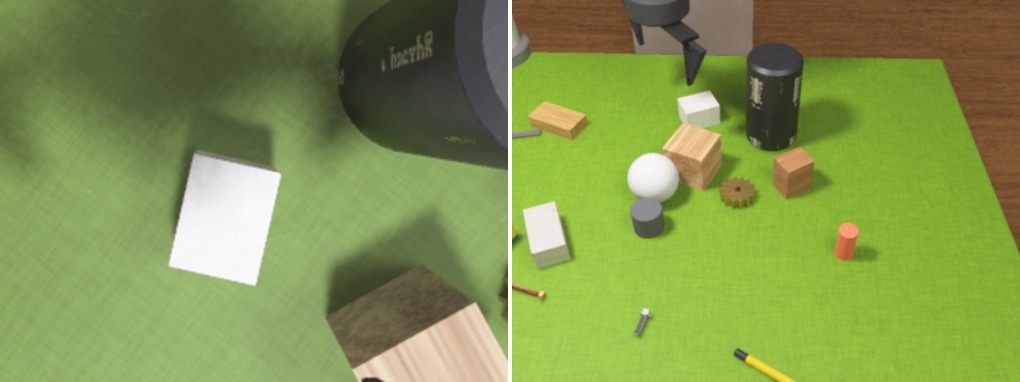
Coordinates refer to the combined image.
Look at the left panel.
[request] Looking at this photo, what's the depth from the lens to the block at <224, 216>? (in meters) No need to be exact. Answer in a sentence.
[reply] From the lens, the block at <224, 216> is about 0.20 meters away.
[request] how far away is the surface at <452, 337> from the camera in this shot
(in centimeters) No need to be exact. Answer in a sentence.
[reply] The surface at <452, 337> sits 19 centimeters from the camera.
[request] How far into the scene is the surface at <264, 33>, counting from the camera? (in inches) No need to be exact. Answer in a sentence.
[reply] The depth of the surface at <264, 33> is 9 inches.
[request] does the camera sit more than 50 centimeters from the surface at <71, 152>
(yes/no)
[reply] no
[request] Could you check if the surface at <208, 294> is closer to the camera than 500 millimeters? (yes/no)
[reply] yes
